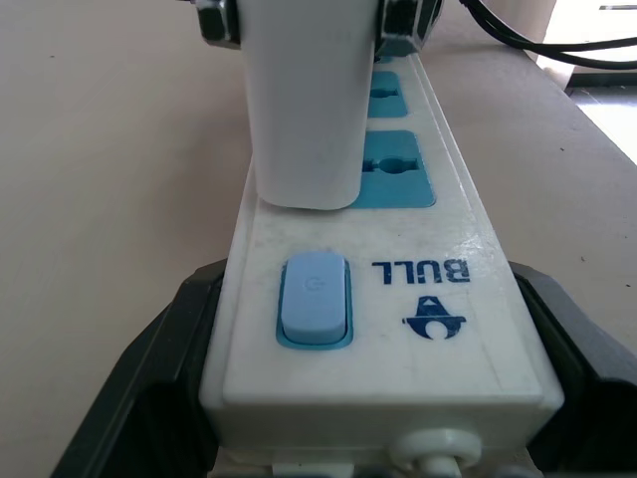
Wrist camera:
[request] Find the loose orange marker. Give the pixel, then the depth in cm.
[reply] I can't answer that: there isn't a loose orange marker in the photo.
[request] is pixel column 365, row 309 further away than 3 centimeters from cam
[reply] yep
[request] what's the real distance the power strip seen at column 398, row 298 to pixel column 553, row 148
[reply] 13.9 centimeters
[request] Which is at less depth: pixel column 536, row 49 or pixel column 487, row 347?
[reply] pixel column 487, row 347
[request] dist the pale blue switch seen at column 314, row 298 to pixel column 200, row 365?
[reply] 2.2 centimeters
